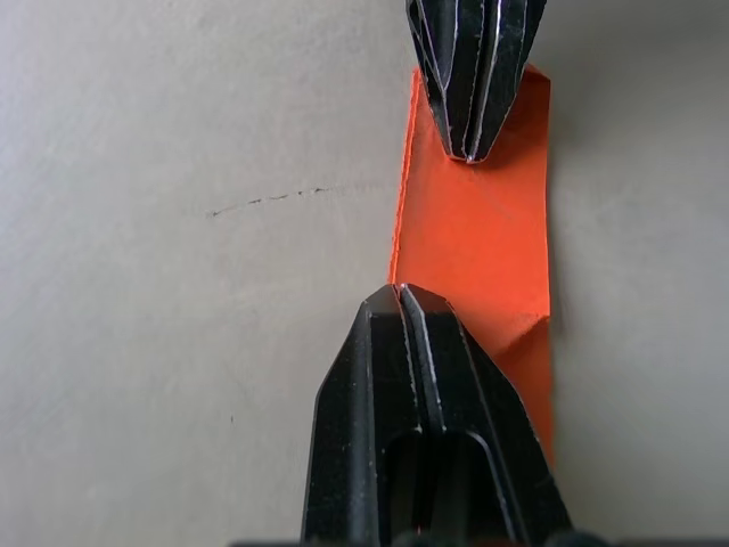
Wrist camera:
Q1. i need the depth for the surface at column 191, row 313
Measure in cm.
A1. About 10.6 cm

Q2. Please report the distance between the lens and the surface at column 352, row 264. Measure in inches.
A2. About 4.3 in

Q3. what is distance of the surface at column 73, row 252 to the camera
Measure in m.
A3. About 0.113 m

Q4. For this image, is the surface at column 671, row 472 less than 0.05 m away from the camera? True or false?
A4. False

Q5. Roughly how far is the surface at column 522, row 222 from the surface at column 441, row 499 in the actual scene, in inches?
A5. About 2.9 in

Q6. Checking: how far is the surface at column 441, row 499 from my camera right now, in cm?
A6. About 6.2 cm

